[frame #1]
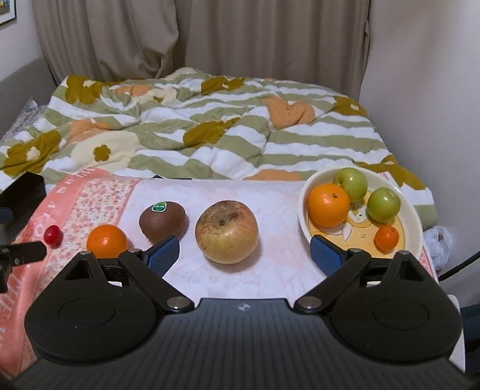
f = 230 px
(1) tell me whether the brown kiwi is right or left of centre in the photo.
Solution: Left
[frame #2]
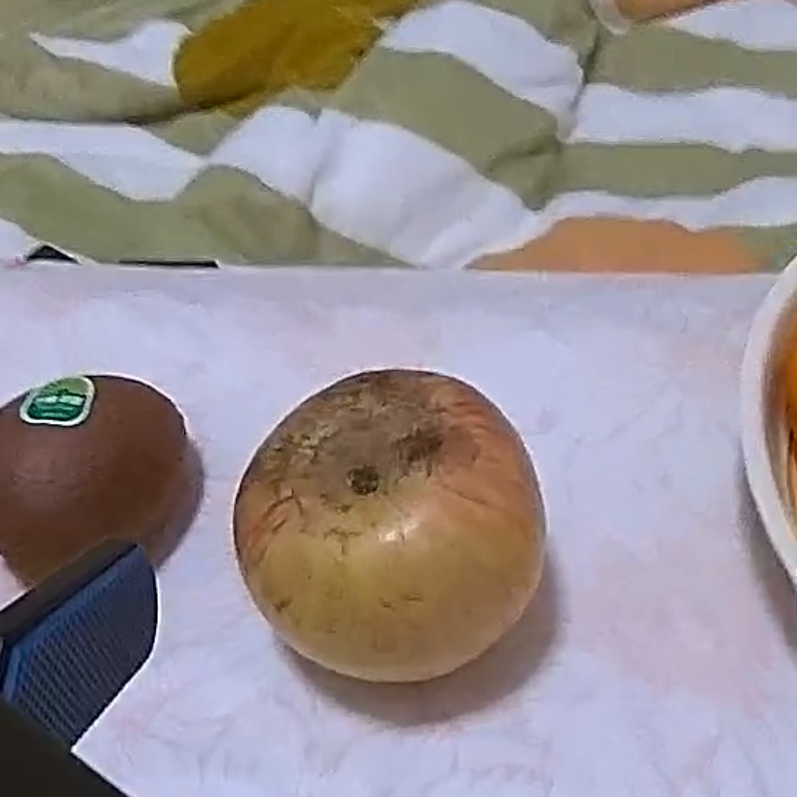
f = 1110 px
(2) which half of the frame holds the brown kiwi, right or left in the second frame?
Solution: Left
